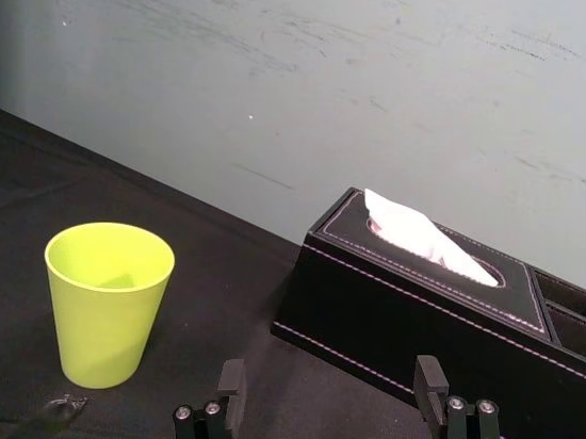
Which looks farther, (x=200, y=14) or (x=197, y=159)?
(x=197, y=159)

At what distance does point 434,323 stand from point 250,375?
0.129 m

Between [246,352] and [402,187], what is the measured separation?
0.432 m

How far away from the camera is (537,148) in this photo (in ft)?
1.873

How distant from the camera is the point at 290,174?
0.717 metres

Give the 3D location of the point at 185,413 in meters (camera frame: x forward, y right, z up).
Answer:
(0.149, -0.039, -0.070)

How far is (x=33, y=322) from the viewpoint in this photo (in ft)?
0.892

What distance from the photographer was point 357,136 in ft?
2.153

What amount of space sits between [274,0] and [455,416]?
0.641 metres

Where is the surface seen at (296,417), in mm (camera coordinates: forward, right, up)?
(267, 2, -129)

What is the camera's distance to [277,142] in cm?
70.7

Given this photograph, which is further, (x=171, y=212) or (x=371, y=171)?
(x=371, y=171)

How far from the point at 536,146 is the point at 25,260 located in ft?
1.994

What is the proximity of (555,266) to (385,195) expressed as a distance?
275 millimetres

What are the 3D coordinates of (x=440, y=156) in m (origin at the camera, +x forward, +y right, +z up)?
(0.620, 0.219, 0.094)

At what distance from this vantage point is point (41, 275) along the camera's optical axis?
31.0 cm

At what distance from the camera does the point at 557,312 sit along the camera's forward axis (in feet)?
1.000

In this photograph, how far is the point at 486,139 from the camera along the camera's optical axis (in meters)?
0.590

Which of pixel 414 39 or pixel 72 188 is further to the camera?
pixel 414 39

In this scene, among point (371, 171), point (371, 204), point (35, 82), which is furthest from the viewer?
point (35, 82)

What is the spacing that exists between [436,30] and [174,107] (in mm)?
449

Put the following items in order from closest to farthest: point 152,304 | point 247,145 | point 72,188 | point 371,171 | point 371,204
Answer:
point 152,304 < point 371,204 < point 72,188 < point 371,171 < point 247,145

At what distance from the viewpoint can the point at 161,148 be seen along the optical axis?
0.795m
